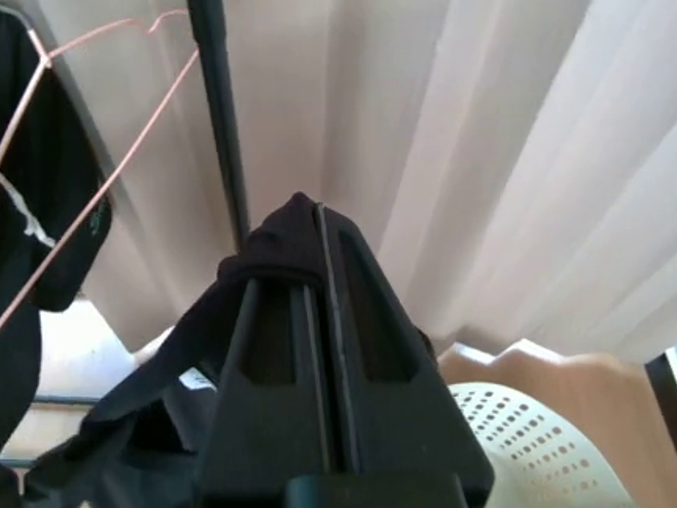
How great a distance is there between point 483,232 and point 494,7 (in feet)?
1.57

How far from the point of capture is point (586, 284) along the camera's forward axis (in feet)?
3.92

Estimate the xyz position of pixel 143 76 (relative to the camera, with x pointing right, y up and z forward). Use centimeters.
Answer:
(-23.4, 21.4, 57.7)

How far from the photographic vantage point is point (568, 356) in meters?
1.46

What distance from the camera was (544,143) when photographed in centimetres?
78.0

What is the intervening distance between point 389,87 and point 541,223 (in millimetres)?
466

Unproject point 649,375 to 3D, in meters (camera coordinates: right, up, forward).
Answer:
(0.776, -0.306, 1.384)

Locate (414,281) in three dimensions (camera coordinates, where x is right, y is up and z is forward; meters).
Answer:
(0.158, -0.059, 1.125)

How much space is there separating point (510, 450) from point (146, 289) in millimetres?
889

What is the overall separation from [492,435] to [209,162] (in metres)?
0.92

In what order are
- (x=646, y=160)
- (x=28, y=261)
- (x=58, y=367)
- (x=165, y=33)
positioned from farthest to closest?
1. (x=58, y=367)
2. (x=646, y=160)
3. (x=28, y=261)
4. (x=165, y=33)

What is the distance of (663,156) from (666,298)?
0.56m

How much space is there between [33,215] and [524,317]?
1126 mm

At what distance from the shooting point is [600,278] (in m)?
1.17

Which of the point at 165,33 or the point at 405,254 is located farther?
the point at 405,254

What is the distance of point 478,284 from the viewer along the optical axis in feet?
3.85

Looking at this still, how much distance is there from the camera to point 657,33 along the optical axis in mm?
636

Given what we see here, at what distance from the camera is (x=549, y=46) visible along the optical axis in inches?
24.73

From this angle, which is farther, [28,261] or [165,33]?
[28,261]

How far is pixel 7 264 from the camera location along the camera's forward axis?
61.6 centimetres

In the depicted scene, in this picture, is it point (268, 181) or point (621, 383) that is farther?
point (621, 383)

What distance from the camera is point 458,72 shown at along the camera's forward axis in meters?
0.65

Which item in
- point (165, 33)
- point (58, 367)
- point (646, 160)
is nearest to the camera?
point (165, 33)
